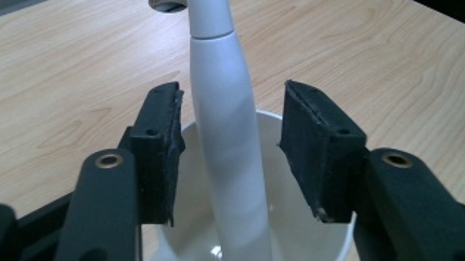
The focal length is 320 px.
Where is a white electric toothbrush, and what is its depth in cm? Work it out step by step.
Location: (222, 101)
Endpoints: (193, 94), (250, 86)
Span in pixels = √((250 - 193)² + (94 - 86)²) = 58 px
Real span ≈ 1.8 cm
Distance from the camera = focal length · real span / span in pixels = 320 · 1.8 / 58 = 9.9 cm
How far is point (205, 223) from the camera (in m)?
0.190
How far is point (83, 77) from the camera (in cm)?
28.5
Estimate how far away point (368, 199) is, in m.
0.068
